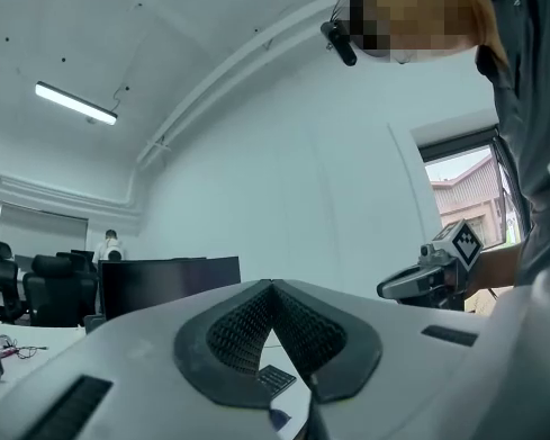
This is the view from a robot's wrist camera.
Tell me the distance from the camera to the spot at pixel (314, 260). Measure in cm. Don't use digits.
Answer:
One hundred nine centimetres.
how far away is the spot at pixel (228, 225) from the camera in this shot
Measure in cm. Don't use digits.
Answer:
One hundred fifty-three centimetres.
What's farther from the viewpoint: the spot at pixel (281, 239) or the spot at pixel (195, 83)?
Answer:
The spot at pixel (195, 83).
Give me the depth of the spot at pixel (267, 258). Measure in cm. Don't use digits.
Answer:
One hundred twenty-eight centimetres.
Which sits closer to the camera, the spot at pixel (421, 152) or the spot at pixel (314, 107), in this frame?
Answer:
The spot at pixel (421, 152).
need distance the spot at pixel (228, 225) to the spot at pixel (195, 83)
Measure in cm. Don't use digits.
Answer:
Two hundred centimetres.
